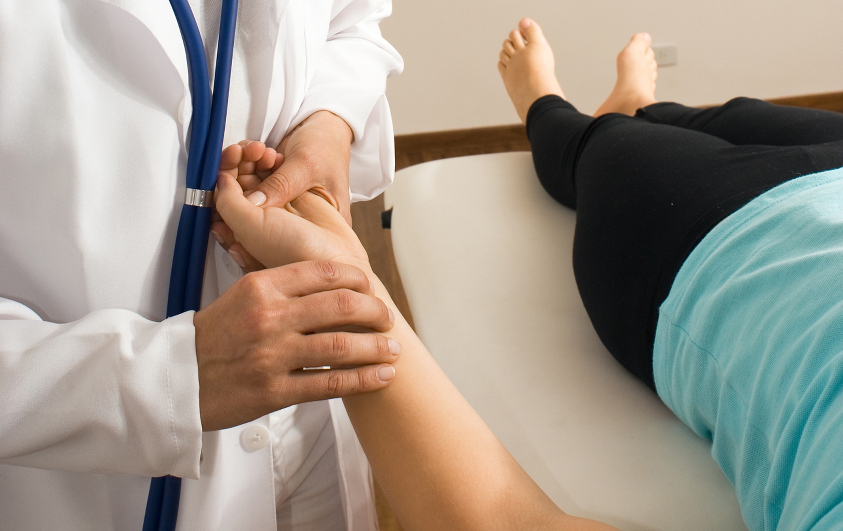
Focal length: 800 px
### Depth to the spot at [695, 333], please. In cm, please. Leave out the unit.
80.0

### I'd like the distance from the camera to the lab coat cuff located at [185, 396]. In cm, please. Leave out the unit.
66.0

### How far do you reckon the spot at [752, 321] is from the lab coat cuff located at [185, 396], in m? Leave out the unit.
0.513

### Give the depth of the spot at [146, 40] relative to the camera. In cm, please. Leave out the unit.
67.9

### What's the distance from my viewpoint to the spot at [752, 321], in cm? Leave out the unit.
74.8

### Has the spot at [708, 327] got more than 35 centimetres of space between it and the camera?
Yes.

